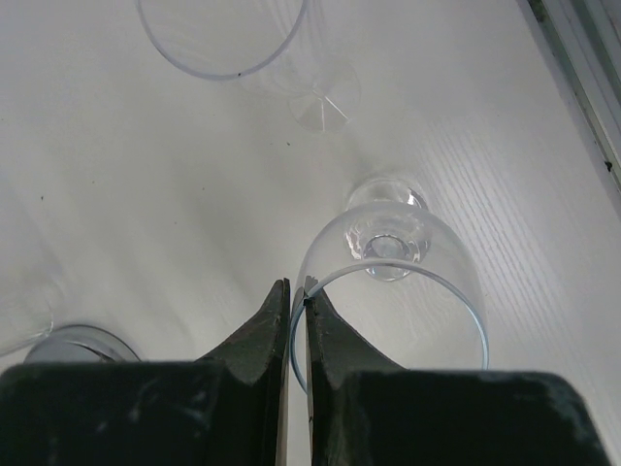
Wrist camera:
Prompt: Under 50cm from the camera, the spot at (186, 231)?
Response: yes

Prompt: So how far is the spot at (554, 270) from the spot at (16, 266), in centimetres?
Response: about 51.4cm

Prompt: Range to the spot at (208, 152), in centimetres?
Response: about 33.3cm

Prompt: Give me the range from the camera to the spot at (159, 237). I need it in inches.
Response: about 14.1in

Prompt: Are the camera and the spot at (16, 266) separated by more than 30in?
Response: no

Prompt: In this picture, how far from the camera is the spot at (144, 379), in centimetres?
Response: about 3.3cm

